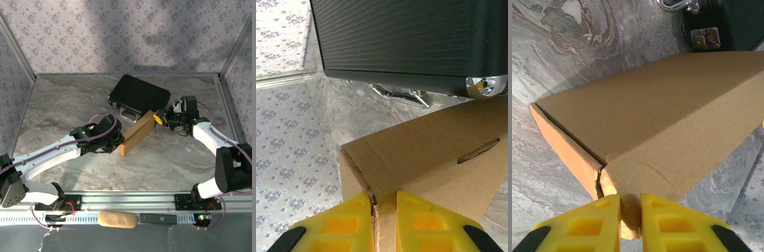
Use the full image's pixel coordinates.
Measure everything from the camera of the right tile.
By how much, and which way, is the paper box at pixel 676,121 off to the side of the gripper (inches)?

right by 1

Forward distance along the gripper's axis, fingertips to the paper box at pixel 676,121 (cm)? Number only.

3

